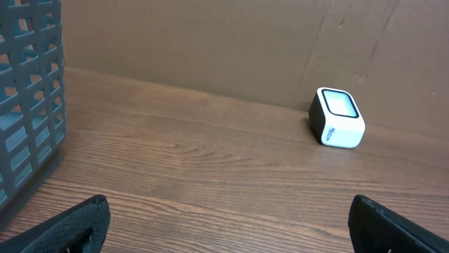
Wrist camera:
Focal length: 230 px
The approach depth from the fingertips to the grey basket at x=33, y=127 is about 13.8 cm.
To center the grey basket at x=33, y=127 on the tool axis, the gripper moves 19.8 cm left and 3.0 cm down.
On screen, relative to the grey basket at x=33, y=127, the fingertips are lower.
